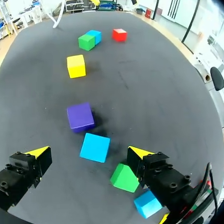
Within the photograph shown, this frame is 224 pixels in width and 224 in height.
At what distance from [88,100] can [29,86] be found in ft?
0.435

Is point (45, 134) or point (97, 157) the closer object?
point (97, 157)

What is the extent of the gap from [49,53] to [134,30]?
0.323 metres

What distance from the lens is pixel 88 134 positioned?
4.71 inches

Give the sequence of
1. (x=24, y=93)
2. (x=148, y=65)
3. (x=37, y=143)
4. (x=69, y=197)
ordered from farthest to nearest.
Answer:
1. (x=148, y=65)
2. (x=24, y=93)
3. (x=37, y=143)
4. (x=69, y=197)

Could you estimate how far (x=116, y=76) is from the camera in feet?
0.655

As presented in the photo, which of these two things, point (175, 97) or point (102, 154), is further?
point (175, 97)

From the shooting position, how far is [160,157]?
0.071 meters

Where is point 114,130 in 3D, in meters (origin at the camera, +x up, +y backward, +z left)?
(-0.028, -0.158, -0.004)

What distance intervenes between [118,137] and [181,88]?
8.17 inches

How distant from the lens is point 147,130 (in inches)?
6.55

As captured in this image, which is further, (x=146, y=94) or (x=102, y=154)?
(x=146, y=94)

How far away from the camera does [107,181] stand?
0.127 metres

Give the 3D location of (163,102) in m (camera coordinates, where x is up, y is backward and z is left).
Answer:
(0.017, -0.194, -0.104)

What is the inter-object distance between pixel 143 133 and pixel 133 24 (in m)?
0.457

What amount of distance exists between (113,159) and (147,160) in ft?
0.268

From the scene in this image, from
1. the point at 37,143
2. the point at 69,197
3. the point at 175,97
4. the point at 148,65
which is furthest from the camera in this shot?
the point at 148,65

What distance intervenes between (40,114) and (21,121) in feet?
0.139

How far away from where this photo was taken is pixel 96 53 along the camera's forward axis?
8.69 inches

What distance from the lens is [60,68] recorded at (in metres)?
0.188

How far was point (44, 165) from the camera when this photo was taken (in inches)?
2.85

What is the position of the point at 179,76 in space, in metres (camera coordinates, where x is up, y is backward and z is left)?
(0.098, -0.243, -0.196)

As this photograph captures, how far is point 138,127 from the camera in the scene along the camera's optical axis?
0.544 feet
